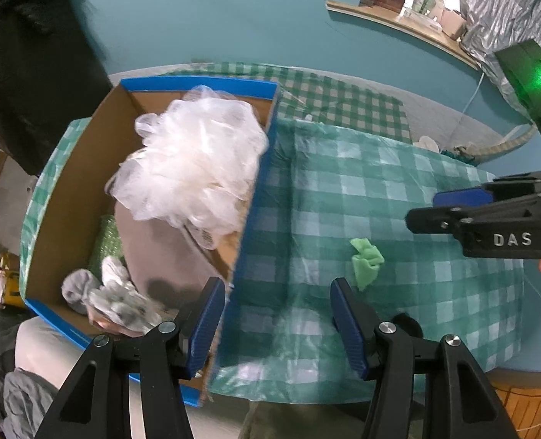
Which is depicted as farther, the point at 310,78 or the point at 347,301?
the point at 310,78

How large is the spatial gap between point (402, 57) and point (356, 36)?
19.7cm

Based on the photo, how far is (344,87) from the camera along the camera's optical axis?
2.641 feet

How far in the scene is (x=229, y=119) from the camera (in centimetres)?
19.2

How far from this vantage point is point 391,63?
66.0 cm

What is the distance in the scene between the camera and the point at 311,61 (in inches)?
29.50

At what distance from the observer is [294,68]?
79.8cm

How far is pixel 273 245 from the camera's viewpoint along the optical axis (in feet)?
0.911

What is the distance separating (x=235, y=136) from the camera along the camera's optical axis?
18.2cm

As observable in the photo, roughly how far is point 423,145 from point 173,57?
1.180 metres

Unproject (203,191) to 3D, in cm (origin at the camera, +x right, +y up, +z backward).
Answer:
(-5.3, 2.2, -17.9)

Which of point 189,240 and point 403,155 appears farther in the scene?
point 403,155

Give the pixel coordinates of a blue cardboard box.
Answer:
(247, 226)

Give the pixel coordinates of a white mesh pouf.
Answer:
[193,166]

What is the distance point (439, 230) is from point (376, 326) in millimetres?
99

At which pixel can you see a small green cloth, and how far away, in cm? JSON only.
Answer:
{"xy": [366, 262], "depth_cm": 24.6}

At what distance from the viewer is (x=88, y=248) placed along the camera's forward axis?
0.249 metres

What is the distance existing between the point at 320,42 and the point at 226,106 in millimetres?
743

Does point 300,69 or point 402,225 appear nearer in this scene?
point 402,225

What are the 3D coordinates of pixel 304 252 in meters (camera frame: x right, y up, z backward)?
(0.040, -0.039, -0.275)
